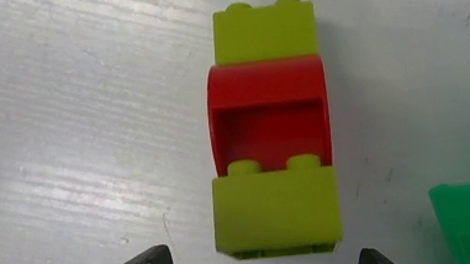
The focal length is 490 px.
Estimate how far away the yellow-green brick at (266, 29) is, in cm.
14.9
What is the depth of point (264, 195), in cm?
12.6
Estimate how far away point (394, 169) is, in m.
0.187
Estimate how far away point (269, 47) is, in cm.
14.4
